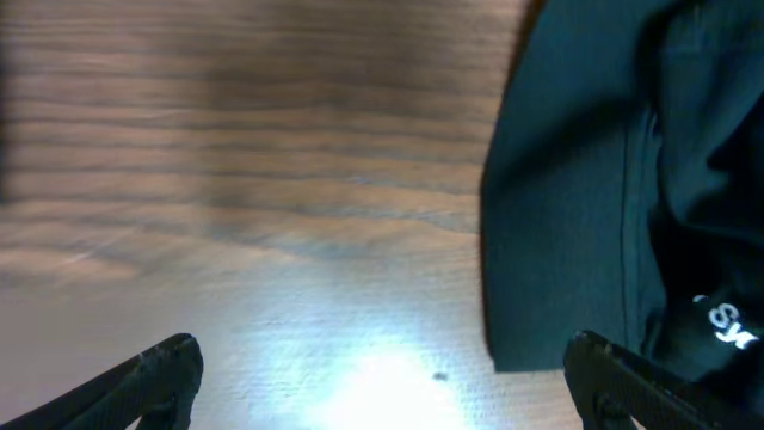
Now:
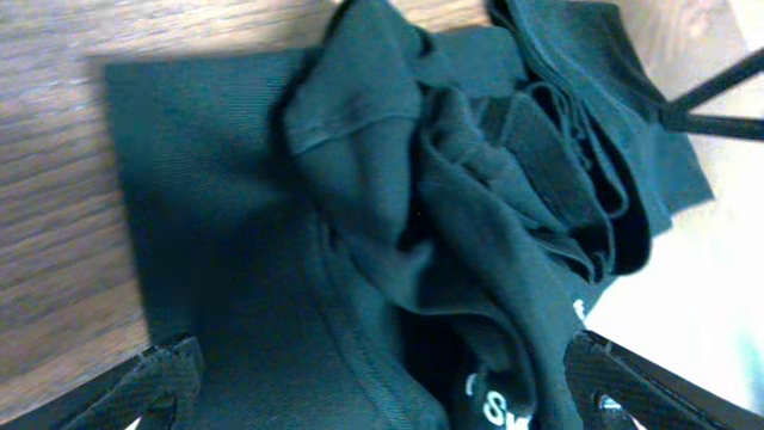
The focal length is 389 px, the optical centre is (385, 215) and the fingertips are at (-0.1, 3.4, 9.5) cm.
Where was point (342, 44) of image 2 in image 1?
out of view
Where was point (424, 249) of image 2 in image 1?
[721, 176]
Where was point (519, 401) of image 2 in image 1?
[753, 320]
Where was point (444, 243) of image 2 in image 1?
[747, 176]
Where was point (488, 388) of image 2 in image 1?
[723, 301]
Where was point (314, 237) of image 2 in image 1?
[642, 126]
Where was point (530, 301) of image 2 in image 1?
out of view
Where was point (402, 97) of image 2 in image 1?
out of view
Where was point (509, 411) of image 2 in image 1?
[738, 321]
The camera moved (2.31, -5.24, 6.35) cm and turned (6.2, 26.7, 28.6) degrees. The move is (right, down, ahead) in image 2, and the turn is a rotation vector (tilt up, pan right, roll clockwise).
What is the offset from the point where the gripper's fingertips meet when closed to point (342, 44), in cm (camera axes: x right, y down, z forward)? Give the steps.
Match in image 1: out of view, so can't triangulate
Estimated depth ~ 14.7 cm
Right of the camera = (x - centre x) * depth / focal length = (342 - 385) * 14.7 / 389 = -1.6 cm
Down from the camera = (y - centre y) * depth / focal length = (44 - 215) * 14.7 / 389 = -6.5 cm
From the fingertips = (right, down, depth) - fingertips = (-1.6, -6.5, 14.7) - (-0.1, 3.4, 9.5) = (-1.5, -9.9, 5.2) cm
If I closed now, would that point be between the fingertips? no
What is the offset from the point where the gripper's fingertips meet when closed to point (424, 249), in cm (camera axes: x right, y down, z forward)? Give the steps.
Match in image 1: (721, 176)
Lens distortion: small
With the camera's turn undone = (721, 176) rotated by (-6.2, -26.7, -28.6) degrees = (451, 138)
Disparity in y = 138 - 249 = -111 px
Pixels from centre = 138 - 215 = -77 px
Depth = (focal length * move down - pixels from centre * move ahead) / disparity = (389 * (-5.24) - (-77) * 6.35) / (-111) = (-2038.36 - (-488.95)) / (-111) = -1549.41 / (-111) = 14.0 cm
Right of the camera = (x - centre x) * depth / focal length = (424 - 385) * 14.0 / 389 = 1.4 cm
Down from the camera = (y - centre y) * depth / focal length = (249 - 215) * 14.0 / 389 = 1.2 cm
From the fingertips = (right, down, depth) - fingertips = (1.4, 1.2, 14.0) - (-0.1, 3.4, 9.5) = (1.5, -2.2, 4.5) cm
If I closed now, would that point be between the fingertips? no
